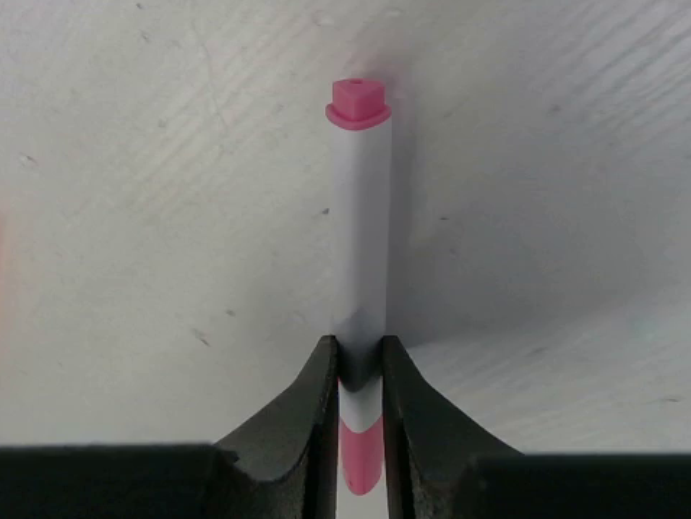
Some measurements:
Input: Length of the straight line joining the spot at (250,447) and the spot at (135,242), in mm? A rough figure will do. Answer in a sentence.
Output: Going straight from the spot at (250,447) to the spot at (135,242) covers 93 millimeters.
Input: Is the separation between the spot at (135,242) and the camera under 60 millimeters? Answer yes or no.
Output: no
Input: Tell me the distance between the camera and the spot at (675,427). Report lengths in mm. A rough figure will do. Answer in a sentence.
Output: The camera is separated from the spot at (675,427) by 146 millimeters.
Input: Please report the distance between the lens and the spot at (672,130). Report lengths in mm. A rough figure will do. Answer in a sentence.
Output: The spot at (672,130) is at a depth of 109 millimeters.
